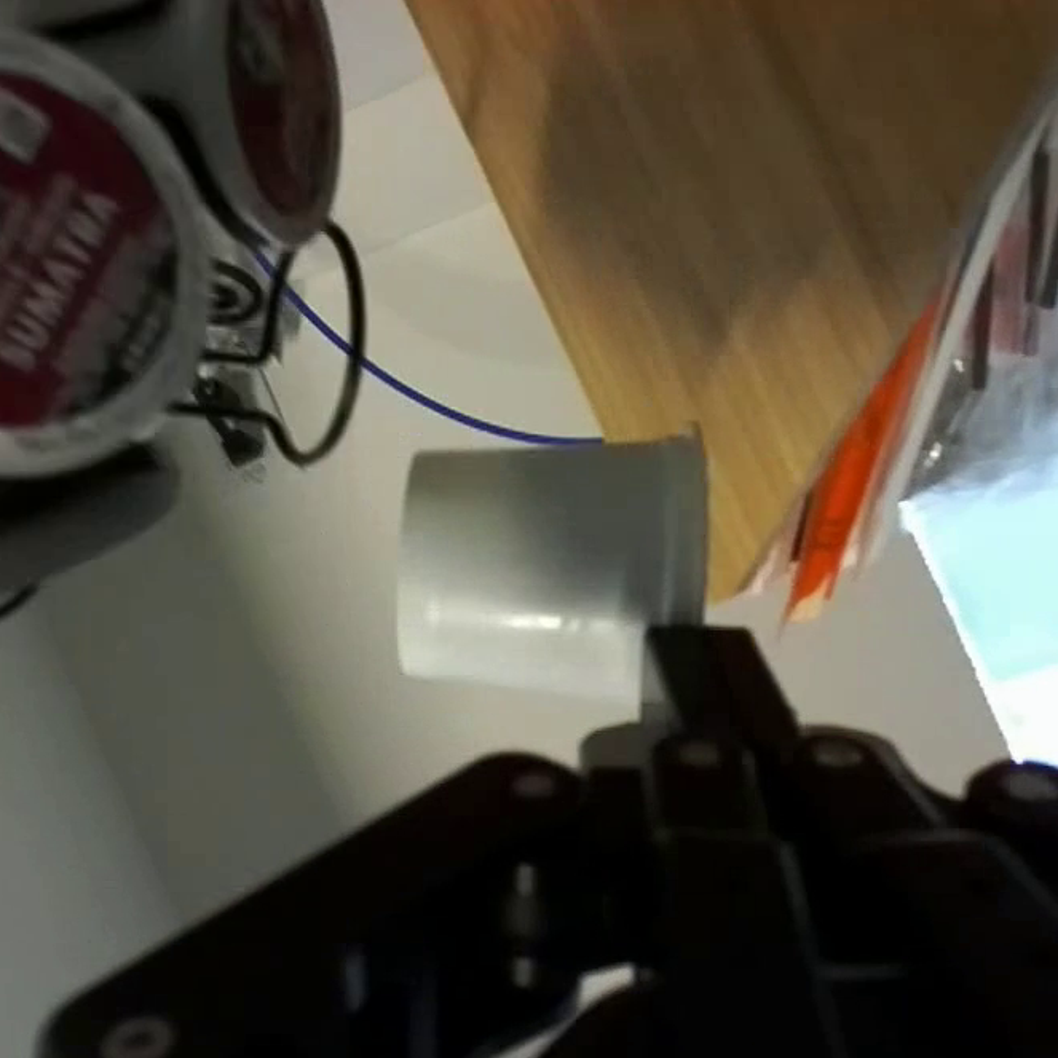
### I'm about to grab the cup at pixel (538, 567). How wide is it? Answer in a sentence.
The estimated width of the cup at pixel (538, 567) is 48 mm.

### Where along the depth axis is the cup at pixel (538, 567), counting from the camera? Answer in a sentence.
From the lens, the cup at pixel (538, 567) is about 177 mm away.

